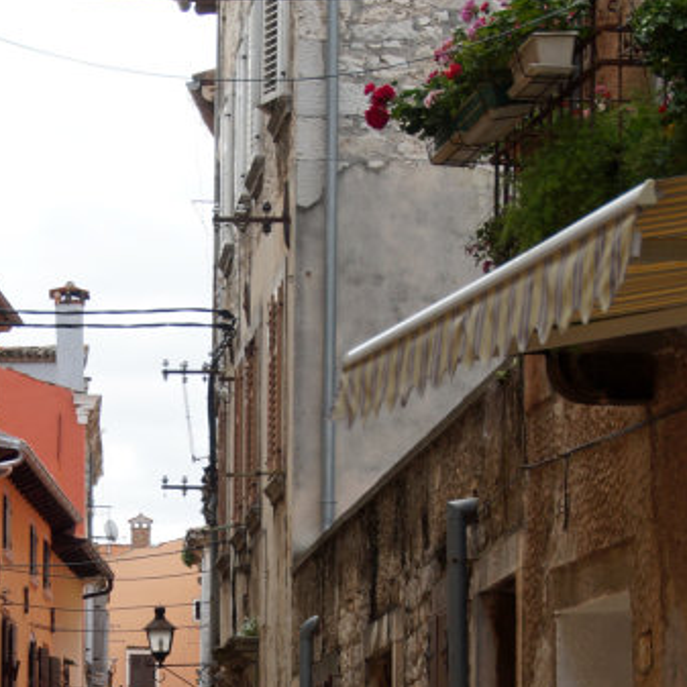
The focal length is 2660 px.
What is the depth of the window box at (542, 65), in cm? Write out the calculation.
Endpoints: (542, 31), (542, 99)
Actual size: about 26.9 cm
Size in the image = 99 - 31 = 68 px
Distance from the camera = focal length * actual size / size in the image = 2660 * 26.9 / 68 = 1052.3 cm
